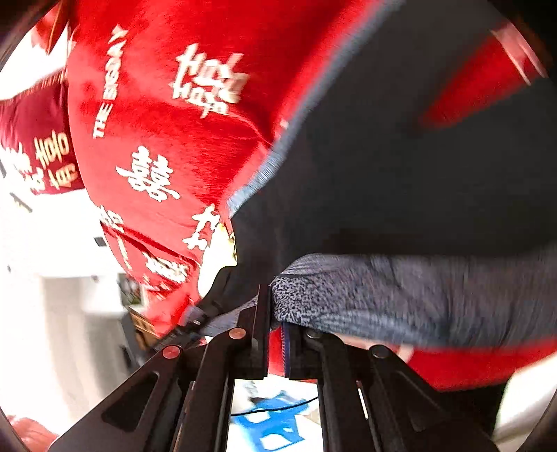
Depth to the point at (145, 136), please.
=> 0.399 m
closest to cam between the point at (94, 298) and the point at (407, 140)?
=> The point at (407, 140)
In three-dimensional space, how far apart are the point at (145, 136) and the point at (407, 140)?
=> 0.514 m
Could you estimate how much farther the point at (222, 239) is from the camera than the point at (288, 223)?
=> 0.278 m
how far away is the point at (243, 220) from the camera in this shot
=> 0.425 m
how far the point at (222, 239) from the point at (288, 223)
=> 0.321 m
What depth would a depth sensor at the camera report for the point at (99, 290)?
=> 2.369 m
